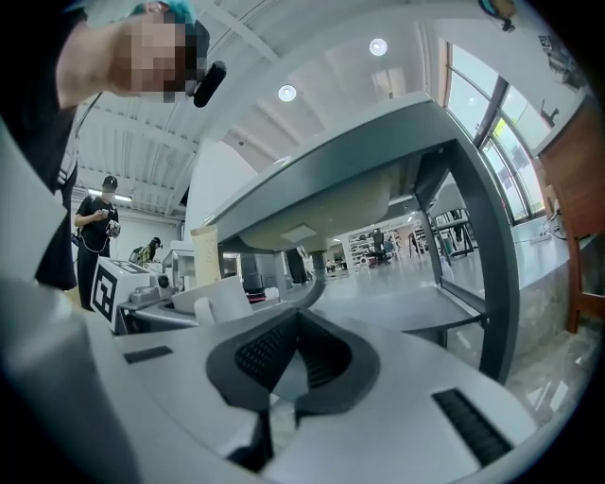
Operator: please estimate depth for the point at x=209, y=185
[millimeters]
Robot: 1602 mm
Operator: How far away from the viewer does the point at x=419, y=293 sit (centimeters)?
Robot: 34.6 cm
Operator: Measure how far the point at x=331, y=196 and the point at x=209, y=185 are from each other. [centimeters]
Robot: 193.0 cm
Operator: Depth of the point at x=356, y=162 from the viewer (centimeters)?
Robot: 18.2 cm
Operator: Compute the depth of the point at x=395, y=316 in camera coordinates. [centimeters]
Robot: 26.2 cm
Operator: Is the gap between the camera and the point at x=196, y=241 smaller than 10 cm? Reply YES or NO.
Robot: NO
